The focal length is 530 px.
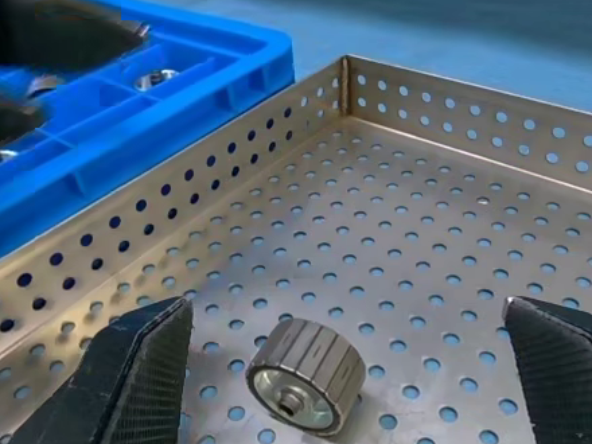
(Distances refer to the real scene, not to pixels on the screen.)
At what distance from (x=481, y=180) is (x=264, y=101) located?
0.416 feet

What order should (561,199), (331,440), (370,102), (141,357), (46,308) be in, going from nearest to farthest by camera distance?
(141,357) → (331,440) → (46,308) → (561,199) → (370,102)

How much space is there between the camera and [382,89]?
0.333m

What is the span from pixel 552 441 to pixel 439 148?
0.832ft

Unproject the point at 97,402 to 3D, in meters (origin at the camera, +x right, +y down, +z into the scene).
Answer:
(-0.024, 0.022, 0.063)

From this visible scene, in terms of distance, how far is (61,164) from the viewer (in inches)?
8.85

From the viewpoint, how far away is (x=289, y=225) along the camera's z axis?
278 mm

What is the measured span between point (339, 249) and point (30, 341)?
0.146 meters

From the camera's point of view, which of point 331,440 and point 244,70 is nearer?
point 331,440

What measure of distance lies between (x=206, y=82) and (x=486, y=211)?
0.156 metres

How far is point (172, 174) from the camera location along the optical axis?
25.9cm

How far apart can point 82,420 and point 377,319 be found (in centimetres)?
17.5

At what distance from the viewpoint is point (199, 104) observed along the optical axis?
0.869ft

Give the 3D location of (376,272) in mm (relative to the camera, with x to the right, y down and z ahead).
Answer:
(37, 24, 248)

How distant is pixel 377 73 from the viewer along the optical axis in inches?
12.97

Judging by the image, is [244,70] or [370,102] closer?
[244,70]

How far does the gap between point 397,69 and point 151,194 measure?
0.535 ft

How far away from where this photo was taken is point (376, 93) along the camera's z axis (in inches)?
13.28

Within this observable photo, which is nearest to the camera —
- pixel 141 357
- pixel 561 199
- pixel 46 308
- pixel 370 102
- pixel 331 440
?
pixel 141 357

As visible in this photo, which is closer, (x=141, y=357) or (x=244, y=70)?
(x=141, y=357)

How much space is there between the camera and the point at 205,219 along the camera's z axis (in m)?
0.285

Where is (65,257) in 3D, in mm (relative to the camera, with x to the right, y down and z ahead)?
(-100, 16, 228)

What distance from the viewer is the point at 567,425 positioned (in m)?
0.080
